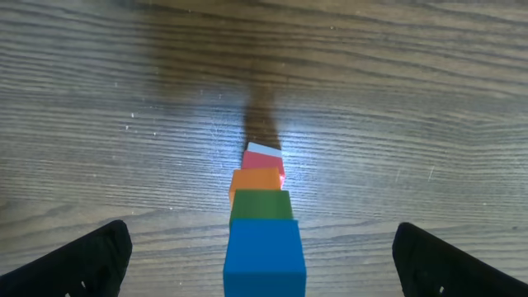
forward TCP travel left to the green cube at (x=261, y=205):
0.9 inches
forward TCP travel left to the orange cube at (x=257, y=179):
1.9 inches
forward TCP travel left to the red cube at (x=264, y=161):
3.1 inches
sensor-to-blue cube at (x=264, y=252) distance:
4.0 inches
lateral and vertical fingertip move to the blue cube at (x=264, y=252):
right 0.0 inches / down 0.3 inches
